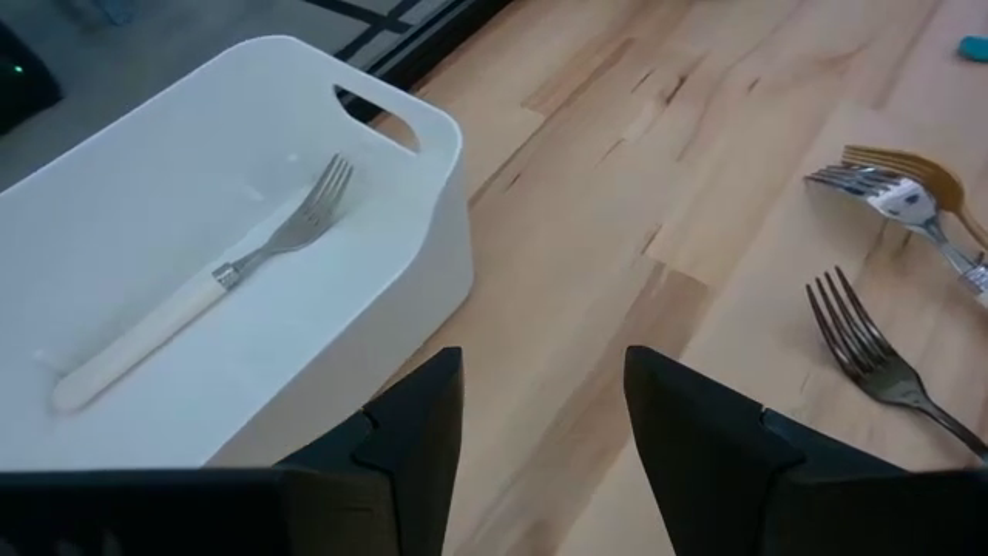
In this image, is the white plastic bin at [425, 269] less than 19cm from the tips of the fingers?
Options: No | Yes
Yes
